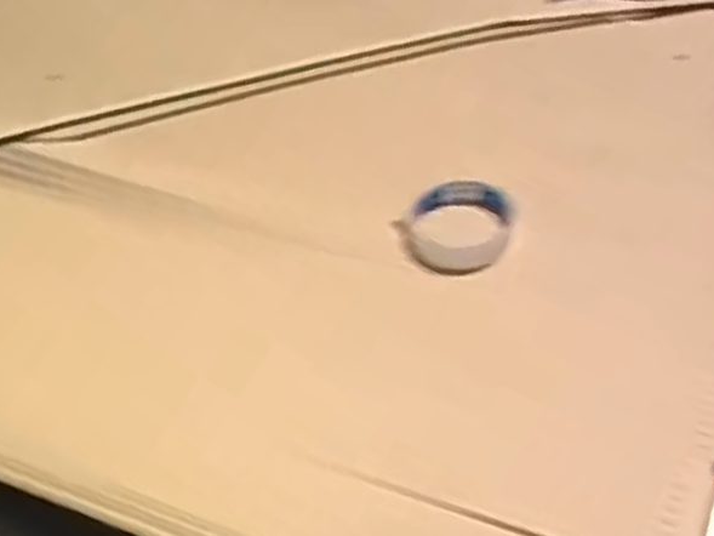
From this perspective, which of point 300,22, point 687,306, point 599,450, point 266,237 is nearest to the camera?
point 599,450

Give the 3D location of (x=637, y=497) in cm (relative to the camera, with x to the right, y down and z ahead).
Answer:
(16.9, 13.9, 53.2)

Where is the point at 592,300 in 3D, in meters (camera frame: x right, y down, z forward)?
(0.171, 0.023, 0.642)

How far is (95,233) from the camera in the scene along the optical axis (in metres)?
0.746

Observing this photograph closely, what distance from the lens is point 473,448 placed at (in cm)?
57.7

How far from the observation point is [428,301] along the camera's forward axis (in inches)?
26.29

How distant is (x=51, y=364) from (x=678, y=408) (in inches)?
17.48

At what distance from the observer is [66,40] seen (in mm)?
1171

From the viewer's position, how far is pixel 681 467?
543 millimetres

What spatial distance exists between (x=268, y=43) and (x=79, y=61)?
27.8 cm

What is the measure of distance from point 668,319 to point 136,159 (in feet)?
1.516

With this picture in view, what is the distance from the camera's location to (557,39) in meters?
0.911

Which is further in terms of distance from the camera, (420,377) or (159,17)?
(159,17)

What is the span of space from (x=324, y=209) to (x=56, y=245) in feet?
0.765

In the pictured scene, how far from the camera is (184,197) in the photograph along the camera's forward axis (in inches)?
29.68

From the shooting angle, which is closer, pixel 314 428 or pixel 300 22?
pixel 314 428

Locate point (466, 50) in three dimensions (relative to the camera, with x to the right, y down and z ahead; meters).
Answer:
(0.112, -0.224, 0.905)

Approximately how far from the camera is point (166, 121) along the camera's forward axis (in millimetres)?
798

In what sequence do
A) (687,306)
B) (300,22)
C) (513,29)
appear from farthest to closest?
(300,22) > (513,29) > (687,306)

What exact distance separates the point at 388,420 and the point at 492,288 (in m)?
0.140

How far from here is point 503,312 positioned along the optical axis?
648 mm

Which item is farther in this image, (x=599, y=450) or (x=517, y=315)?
(x=517, y=315)

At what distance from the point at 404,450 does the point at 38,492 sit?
243 millimetres
